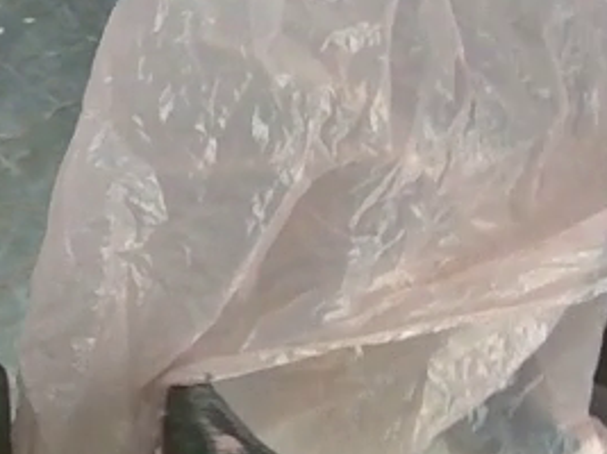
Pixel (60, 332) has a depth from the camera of 13.3 cm.
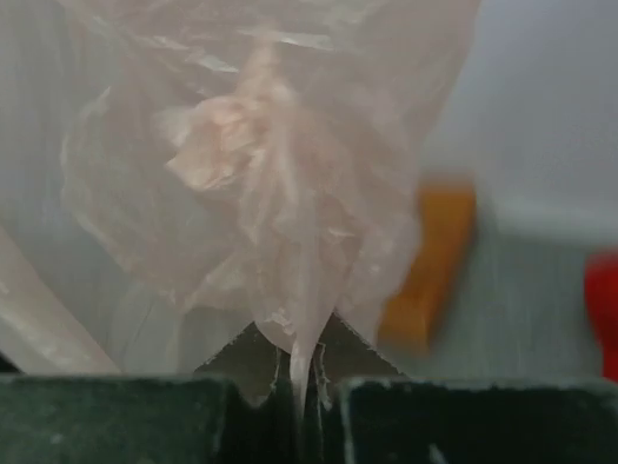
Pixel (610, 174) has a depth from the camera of 61.3 cm.
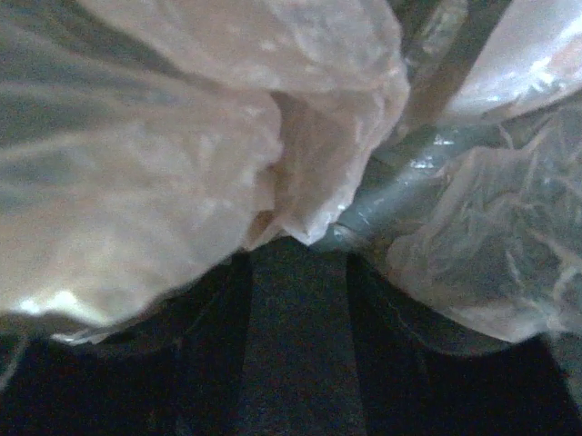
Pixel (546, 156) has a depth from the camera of 11.5 cm.
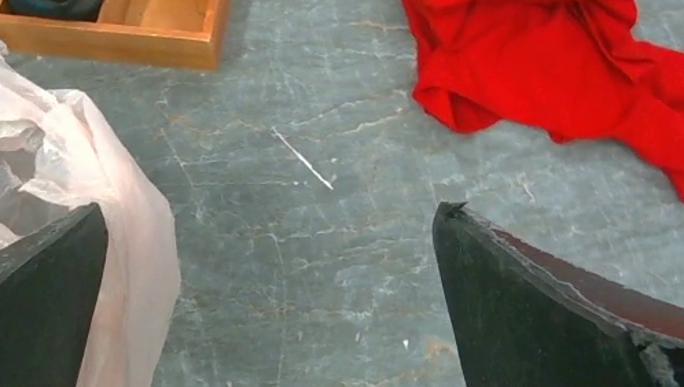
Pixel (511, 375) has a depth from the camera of 10.8 cm.
